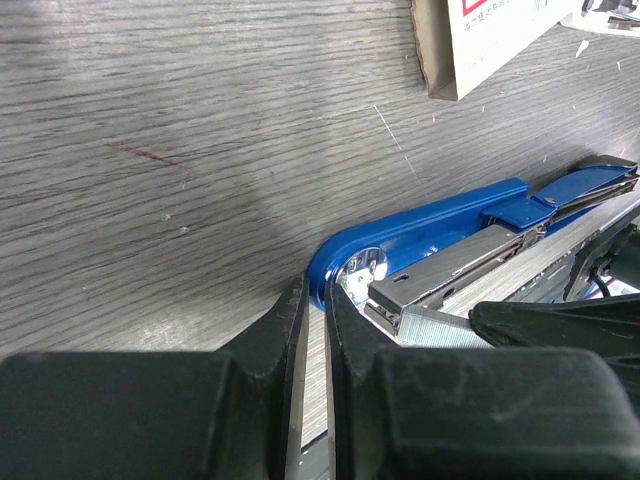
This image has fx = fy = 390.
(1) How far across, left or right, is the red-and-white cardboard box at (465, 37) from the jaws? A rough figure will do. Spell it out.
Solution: five centimetres right
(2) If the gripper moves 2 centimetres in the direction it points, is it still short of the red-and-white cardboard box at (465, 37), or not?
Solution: yes
